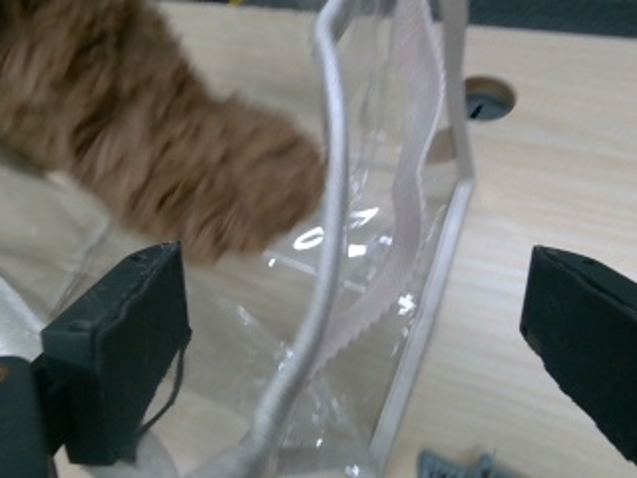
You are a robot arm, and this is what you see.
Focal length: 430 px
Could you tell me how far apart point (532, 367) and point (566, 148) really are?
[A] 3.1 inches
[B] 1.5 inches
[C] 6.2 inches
[C]
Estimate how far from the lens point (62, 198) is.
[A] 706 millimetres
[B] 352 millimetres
[B]
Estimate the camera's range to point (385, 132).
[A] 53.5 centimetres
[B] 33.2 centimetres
[B]
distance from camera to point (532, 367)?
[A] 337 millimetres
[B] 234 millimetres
[B]
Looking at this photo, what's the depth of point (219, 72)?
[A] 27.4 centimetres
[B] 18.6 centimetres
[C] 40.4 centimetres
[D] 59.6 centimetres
[C]
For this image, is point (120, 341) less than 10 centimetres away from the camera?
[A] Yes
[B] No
[A]
